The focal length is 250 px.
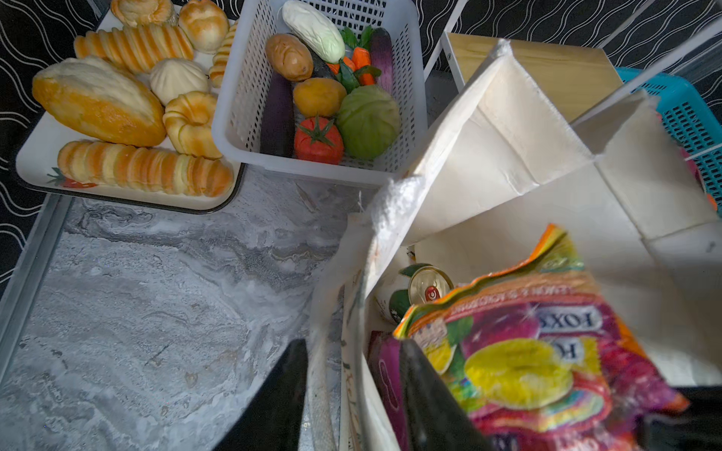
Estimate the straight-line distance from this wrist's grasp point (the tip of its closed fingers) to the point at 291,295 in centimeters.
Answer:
26.5

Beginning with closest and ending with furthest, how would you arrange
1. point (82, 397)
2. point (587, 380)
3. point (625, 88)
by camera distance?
point (587, 380) → point (625, 88) → point (82, 397)

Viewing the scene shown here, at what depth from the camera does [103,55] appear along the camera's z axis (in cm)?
35.0

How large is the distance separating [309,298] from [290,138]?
214 millimetres

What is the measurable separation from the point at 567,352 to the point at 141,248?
1.387 feet

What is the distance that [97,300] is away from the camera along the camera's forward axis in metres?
0.29

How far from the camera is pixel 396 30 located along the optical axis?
17.75 inches

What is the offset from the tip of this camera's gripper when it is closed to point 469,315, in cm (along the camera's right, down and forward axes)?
(7.0, 0.8, 5.8)

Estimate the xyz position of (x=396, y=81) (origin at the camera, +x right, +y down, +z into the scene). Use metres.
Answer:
(0.070, -0.205, 0.427)

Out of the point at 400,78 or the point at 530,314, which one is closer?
the point at 530,314

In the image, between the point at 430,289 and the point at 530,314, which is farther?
the point at 430,289

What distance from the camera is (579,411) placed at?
11.5 centimetres

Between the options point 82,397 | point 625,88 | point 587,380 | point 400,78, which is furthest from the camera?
point 400,78

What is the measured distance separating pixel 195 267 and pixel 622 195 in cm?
41.4

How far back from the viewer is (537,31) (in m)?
0.52

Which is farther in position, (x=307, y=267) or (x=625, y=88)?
(x=307, y=267)

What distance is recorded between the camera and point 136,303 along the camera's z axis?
0.980 ft

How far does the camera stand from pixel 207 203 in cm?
34.0

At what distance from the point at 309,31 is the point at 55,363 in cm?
50.6

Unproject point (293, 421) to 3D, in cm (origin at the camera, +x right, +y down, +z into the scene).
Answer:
(-1.9, 6.1, 7.9)

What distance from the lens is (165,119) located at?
0.34 metres

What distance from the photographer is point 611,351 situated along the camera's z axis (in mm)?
119

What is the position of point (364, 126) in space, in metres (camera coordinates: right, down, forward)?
(0.013, -0.111, 0.352)

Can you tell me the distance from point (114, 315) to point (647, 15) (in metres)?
0.99

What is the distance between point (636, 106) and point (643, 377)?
0.13m

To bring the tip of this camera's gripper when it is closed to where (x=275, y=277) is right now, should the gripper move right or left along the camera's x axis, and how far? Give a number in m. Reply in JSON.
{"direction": "left", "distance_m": 0.106}

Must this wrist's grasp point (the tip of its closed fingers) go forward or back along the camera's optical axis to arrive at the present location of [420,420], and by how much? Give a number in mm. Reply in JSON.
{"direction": "back", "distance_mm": 26}
